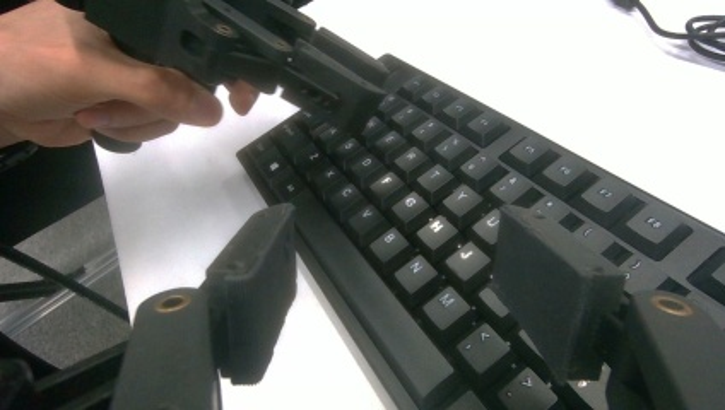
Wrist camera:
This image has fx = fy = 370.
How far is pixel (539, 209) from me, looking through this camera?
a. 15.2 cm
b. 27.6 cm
a
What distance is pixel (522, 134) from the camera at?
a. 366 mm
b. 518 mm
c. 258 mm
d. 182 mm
d
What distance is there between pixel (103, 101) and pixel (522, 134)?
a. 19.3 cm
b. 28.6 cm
a
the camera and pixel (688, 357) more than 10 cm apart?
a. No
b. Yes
a
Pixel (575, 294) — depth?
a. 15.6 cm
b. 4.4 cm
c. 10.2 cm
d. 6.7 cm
d
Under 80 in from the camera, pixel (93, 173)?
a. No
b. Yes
b
